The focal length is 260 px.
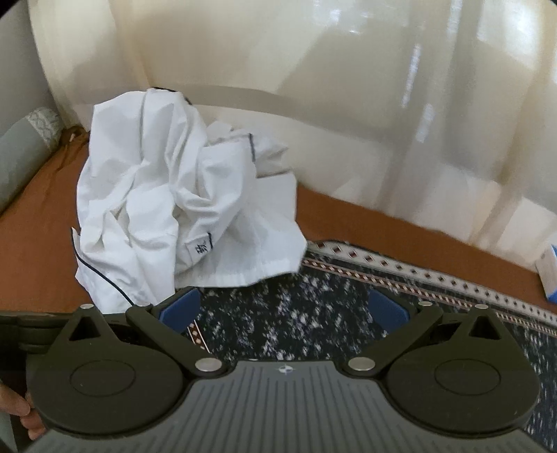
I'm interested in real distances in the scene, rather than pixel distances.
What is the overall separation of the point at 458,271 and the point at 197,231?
37.9 centimetres

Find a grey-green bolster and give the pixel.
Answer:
(21,156)

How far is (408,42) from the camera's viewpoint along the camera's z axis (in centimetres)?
21.5

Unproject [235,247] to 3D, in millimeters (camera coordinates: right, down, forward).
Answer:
(-54, 21, 306)

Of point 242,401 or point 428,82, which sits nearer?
point 242,401

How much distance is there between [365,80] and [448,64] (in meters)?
0.11

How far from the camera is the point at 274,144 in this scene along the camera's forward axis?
396mm

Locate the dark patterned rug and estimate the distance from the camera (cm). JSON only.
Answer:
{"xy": [306, 313], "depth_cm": 29.2}

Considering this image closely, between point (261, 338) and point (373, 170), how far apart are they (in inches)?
11.25

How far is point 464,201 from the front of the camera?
13.19 inches

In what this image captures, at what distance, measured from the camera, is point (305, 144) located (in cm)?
38.7

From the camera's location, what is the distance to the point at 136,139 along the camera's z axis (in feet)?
0.98

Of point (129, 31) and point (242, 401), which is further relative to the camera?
point (129, 31)

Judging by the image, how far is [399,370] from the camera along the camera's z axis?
0.05 meters

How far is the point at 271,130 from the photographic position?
39.1cm

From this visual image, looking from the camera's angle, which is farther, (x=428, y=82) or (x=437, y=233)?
(x=437, y=233)

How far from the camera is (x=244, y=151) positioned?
30.3cm

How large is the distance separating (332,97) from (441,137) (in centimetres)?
16.0

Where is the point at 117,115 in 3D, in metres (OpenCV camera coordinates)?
(-0.226, -0.159, 0.280)
